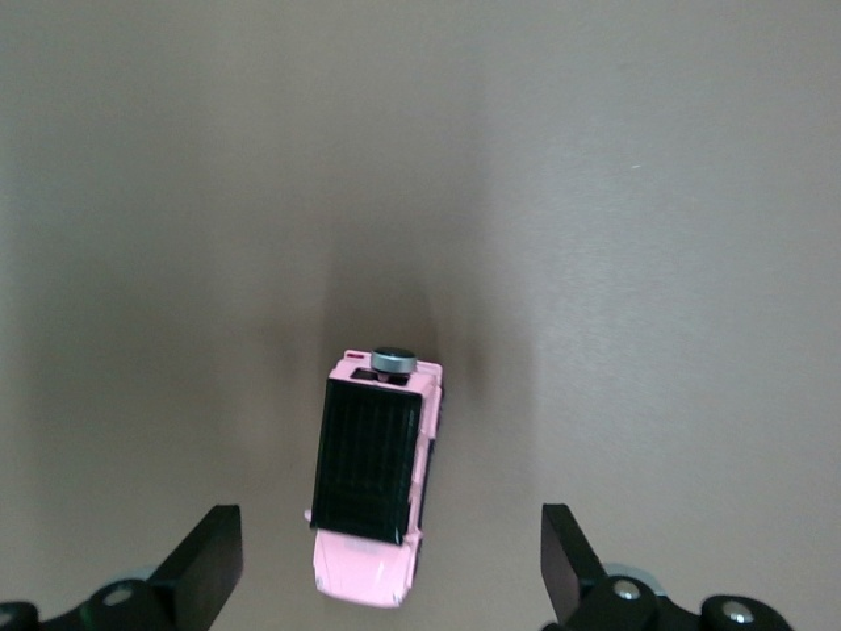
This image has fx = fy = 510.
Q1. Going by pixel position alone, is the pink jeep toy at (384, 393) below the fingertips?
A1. No

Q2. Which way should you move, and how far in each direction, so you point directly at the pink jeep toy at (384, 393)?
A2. Left 0.007 m and up 0.026 m

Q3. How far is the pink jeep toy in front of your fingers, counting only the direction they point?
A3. Roughly 0.058 m

